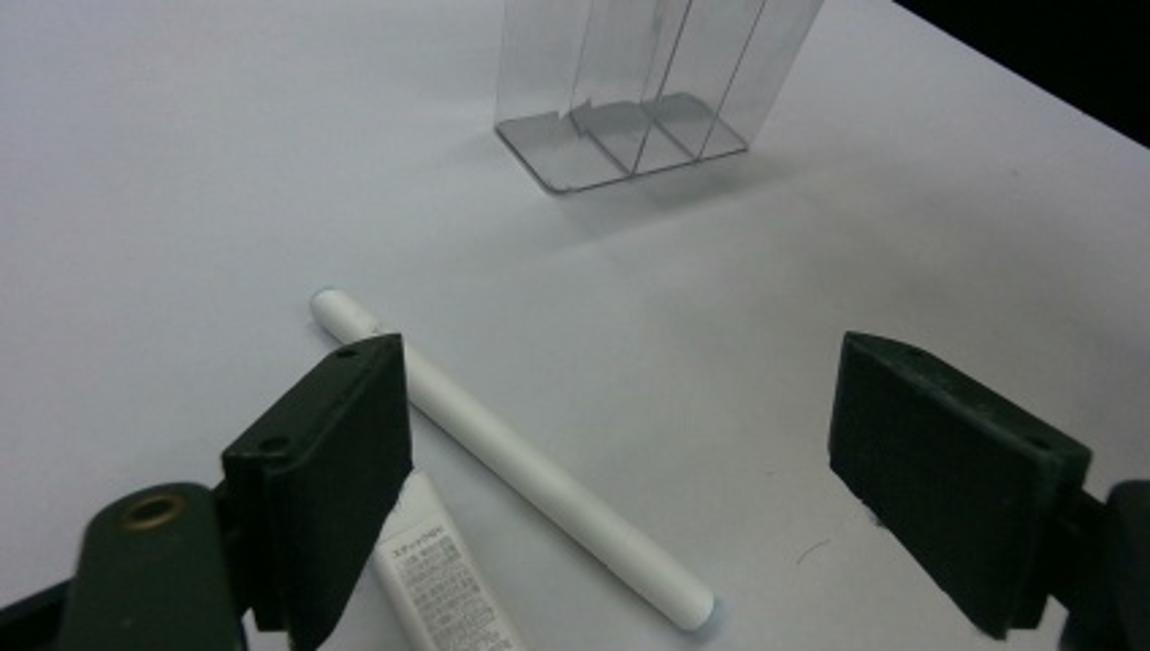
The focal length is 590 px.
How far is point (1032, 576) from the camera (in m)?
0.07
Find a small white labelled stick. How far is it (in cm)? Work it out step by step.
Location: (440, 576)
Edge pixels: (391, 604), (471, 559)
Span in the image = √((471 - 391)² + (604 - 559)²) = 92 px
Physical span ≈ 1.8 cm
Depth = focal length × physical span / span in the image = 590 × 1.8 / 92 = 11.5 cm
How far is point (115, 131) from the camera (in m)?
0.23
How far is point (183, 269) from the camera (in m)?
0.19
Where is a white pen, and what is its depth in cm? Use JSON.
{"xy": [503, 454], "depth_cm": 16.1}
